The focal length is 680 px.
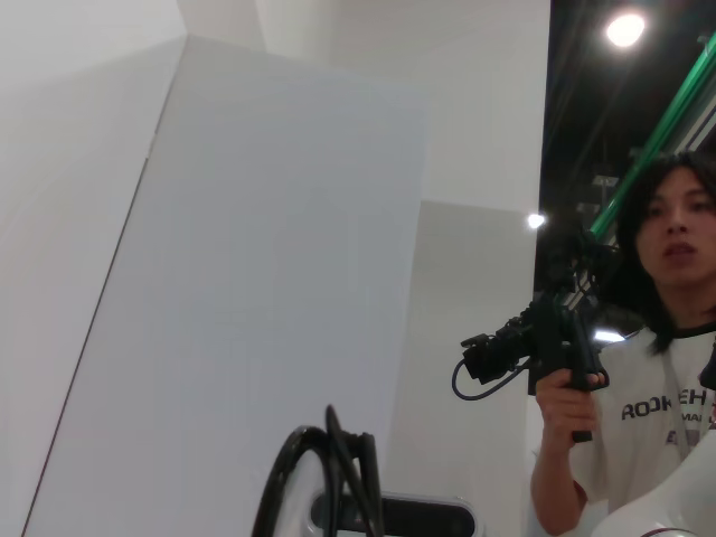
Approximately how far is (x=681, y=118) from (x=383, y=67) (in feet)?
5.379

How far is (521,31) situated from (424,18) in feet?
1.129

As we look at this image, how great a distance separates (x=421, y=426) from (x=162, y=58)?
115.3 cm

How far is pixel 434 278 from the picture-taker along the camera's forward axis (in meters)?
1.956

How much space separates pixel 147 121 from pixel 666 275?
758 mm

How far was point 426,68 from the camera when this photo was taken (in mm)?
2301

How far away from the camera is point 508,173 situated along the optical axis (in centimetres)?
213.2

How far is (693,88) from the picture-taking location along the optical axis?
3.069 m

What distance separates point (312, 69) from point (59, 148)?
43.1cm

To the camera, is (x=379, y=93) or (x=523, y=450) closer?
(x=379, y=93)

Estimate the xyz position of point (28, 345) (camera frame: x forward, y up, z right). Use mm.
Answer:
(711, -76, -332)

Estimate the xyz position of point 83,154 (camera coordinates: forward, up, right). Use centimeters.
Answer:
(76.7, 13.0, -29.8)

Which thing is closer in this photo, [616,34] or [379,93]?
[379,93]

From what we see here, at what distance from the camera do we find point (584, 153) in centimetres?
454.0

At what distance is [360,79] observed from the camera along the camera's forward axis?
1.031 m

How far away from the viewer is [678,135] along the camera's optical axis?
3162 mm

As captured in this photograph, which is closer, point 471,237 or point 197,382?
point 197,382

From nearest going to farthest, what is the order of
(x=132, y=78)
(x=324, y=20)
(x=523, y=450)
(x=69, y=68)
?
(x=69, y=68) < (x=132, y=78) < (x=523, y=450) < (x=324, y=20)

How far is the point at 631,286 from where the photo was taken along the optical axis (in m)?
1.075

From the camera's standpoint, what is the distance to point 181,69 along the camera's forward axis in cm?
100.0

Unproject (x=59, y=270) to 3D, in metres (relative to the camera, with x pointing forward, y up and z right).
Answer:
(0.750, 0.001, -0.317)

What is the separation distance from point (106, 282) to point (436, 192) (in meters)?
1.380

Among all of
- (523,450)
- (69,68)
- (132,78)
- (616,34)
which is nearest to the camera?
(69,68)
